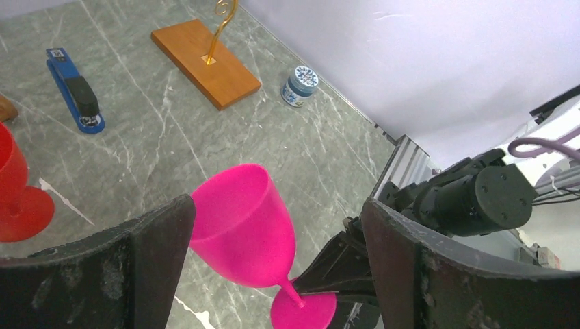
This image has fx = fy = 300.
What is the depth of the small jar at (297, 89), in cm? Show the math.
Physical size: about 8.9 cm
Edge pixels: (288, 102), (312, 70)
Apparent size = sqrt((312 - 288)^2 + (102 - 70)^2) = 40 px
Depth = focal length * physical size / apparent size = 300 * 8.9 / 40 = 66.8 cm
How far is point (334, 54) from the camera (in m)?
0.787
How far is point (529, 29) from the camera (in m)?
0.547
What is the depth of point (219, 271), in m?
0.228
